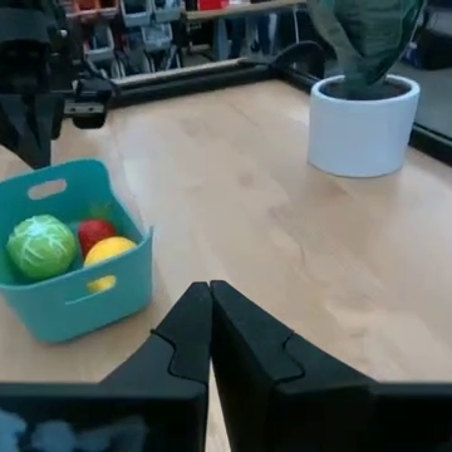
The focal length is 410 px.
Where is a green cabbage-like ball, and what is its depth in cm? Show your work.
Pixel: (42, 244)
Opposite edges: (12, 262), (72, 232)
Span in pixels = √((72 - 12)² + (262 - 232)²) = 67 px
Physical span ≈ 4.8 cm
Distance from the camera = focal length × physical span / span in pixels = 410 × 4.8 / 67 = 29.4 cm
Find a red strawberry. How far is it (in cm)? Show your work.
Pixel: (97, 230)
Opposite edges: (79, 241), (108, 222)
Span in pixels = √((108 - 79)² + (241 - 222)²) = 35 px
Physical span ≈ 2.7 cm
Distance from the camera = focal length × physical span / span in pixels = 410 × 2.7 / 35 = 31.6 cm
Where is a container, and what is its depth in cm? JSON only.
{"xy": [60, 312], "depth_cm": 24.2}
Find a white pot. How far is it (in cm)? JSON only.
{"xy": [359, 132], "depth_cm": 36.8}
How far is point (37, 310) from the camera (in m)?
0.237
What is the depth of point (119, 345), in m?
0.260
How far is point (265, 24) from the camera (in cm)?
316.6
